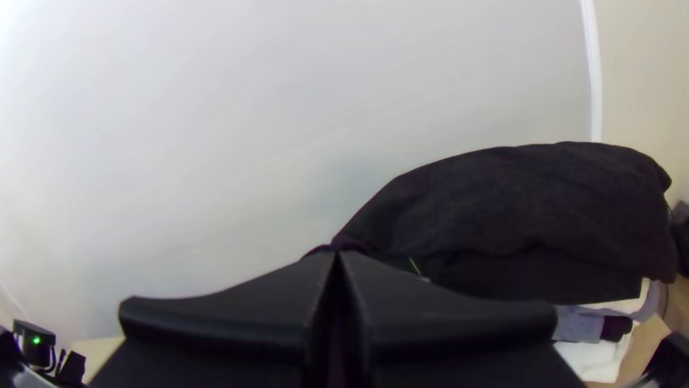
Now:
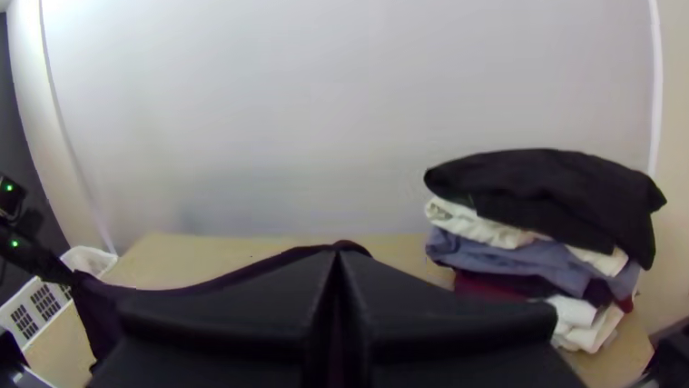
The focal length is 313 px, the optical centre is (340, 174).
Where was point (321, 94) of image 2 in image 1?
[177, 143]
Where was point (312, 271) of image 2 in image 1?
on the gripper
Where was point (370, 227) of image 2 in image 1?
hidden
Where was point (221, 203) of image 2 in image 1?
[123, 295]
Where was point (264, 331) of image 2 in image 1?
on the gripper
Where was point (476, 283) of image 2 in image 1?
hidden
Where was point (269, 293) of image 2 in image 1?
on the gripper
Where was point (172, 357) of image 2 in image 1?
on the gripper
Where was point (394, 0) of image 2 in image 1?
out of view
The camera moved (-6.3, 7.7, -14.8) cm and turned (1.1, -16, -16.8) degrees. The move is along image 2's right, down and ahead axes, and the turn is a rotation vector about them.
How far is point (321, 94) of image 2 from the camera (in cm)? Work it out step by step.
Same point in image 1: (177, 143)
Lens distortion: too large to triangulate
Depth: about 64.4 cm
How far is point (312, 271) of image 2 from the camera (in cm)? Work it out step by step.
Same point in image 1: it moves with the camera, so can't triangulate
Depth: about 7.4 cm
